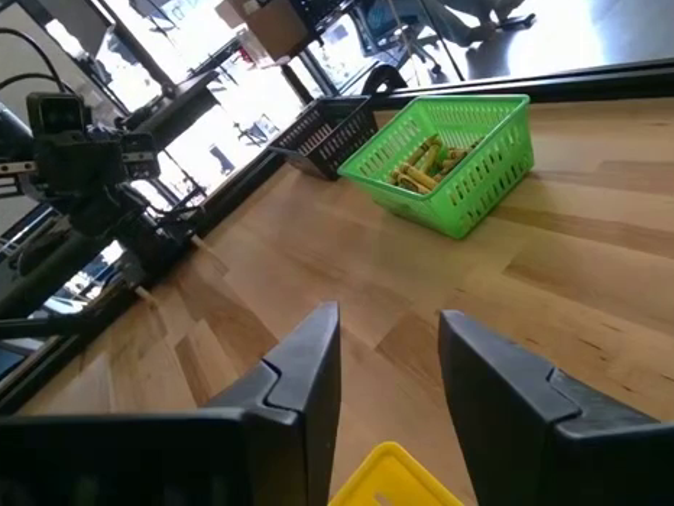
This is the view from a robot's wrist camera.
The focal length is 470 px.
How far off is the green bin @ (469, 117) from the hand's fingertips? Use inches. 13.1
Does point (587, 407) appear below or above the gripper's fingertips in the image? below
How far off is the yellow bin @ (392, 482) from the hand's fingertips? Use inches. 4.2
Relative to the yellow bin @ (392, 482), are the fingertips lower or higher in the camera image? higher
